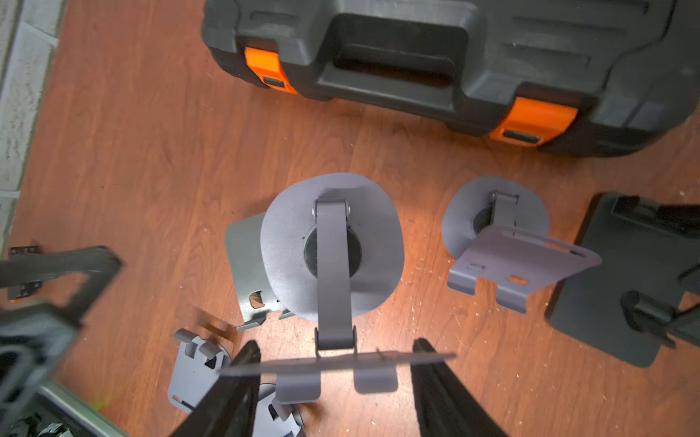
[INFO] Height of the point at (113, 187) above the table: 0.0 centimeters
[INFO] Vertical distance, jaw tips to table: 15.8 centimeters
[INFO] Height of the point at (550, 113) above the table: 6.6 centimeters
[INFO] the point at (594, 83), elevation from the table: 7.8 centimeters
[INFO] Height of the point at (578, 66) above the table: 7.7 centimeters
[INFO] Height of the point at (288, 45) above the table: 7.6 centimeters
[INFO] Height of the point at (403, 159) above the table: 0.0 centimeters
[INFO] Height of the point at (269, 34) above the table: 7.9 centimeters
